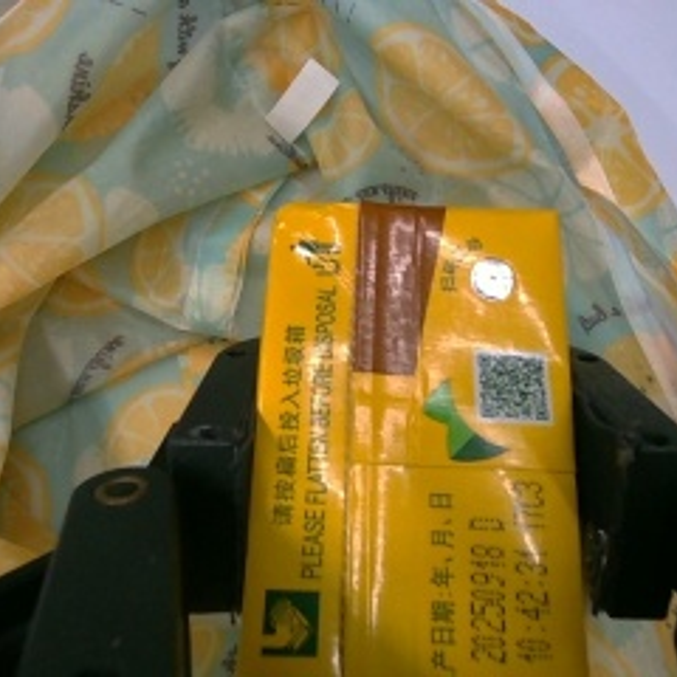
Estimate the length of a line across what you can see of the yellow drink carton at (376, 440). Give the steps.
Real size ≈ 3.5 cm
Endpoints: (258, 440), (571, 440)
Size in the image = 571 - 258 = 313 px
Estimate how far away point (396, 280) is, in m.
0.074
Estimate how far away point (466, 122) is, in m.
0.163
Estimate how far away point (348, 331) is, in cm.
7.2
